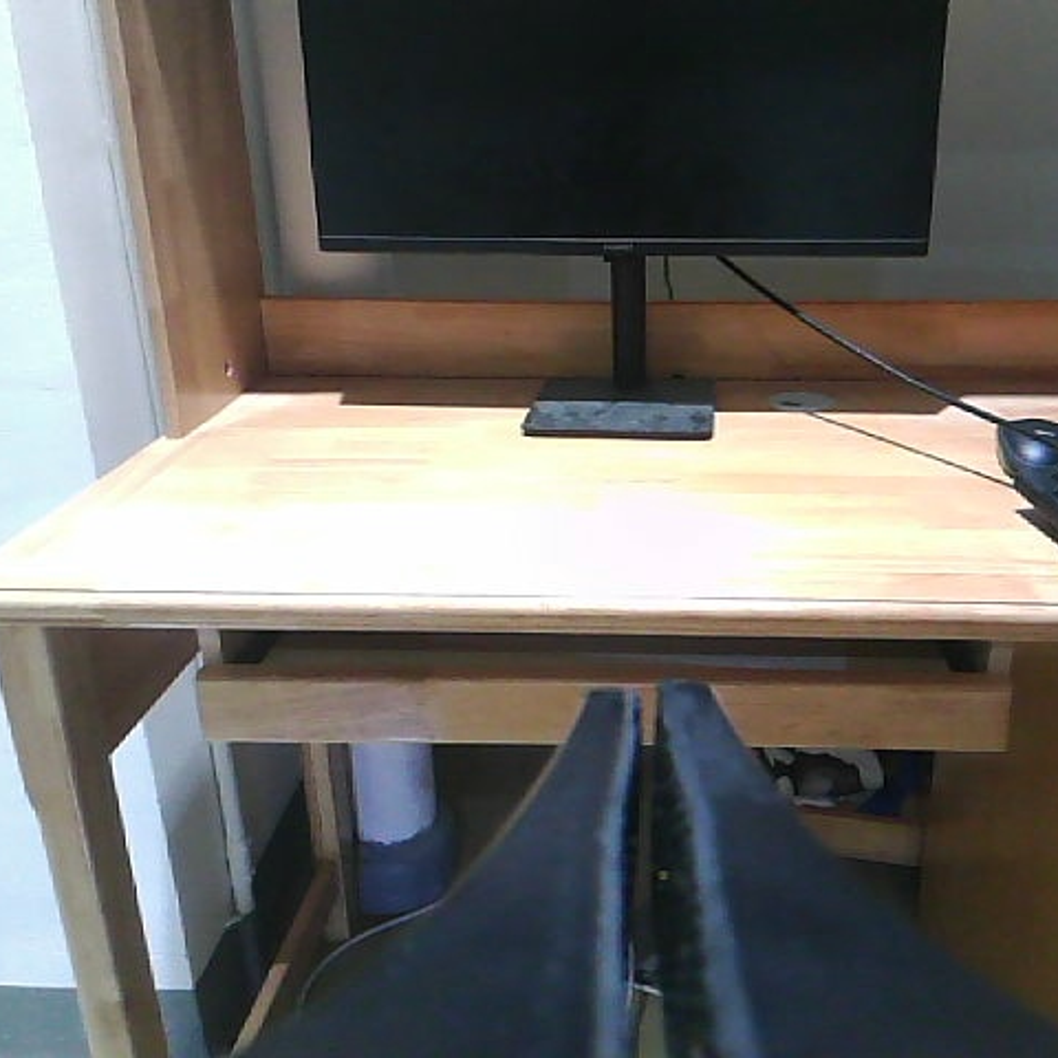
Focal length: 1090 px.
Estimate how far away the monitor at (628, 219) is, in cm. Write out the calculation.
Real size ~ 53.7 cm
Edges: (316, 219), (931, 219)
Apparent size = 931 - 316 = 615 px
Depth = focal length * real size / apparent size = 1090 * 53.7 / 615 = 95.2 cm
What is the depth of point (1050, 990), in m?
0.909
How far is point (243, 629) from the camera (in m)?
0.725
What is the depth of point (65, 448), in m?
0.958
